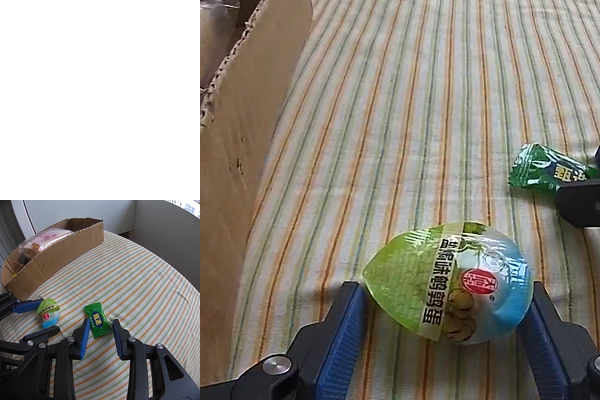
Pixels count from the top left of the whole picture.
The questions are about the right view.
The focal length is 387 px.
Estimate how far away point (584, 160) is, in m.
0.166
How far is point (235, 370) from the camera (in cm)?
10.2
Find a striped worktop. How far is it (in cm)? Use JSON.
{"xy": [450, 76], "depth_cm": 19.8}
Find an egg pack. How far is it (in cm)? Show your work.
Position in the image: (450, 280)
Endpoints: (375, 301), (529, 269)
Size in pixels = √((529 - 375)² + (301 - 269)²) = 157 px
Actual size ≈ 4.6 cm
Distance from the camera = focal length · actual size / size in pixels = 387 · 4.6 / 157 = 11.3 cm
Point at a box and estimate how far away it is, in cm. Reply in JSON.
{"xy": [224, 176], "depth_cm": 10.3}
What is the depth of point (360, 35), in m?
0.221
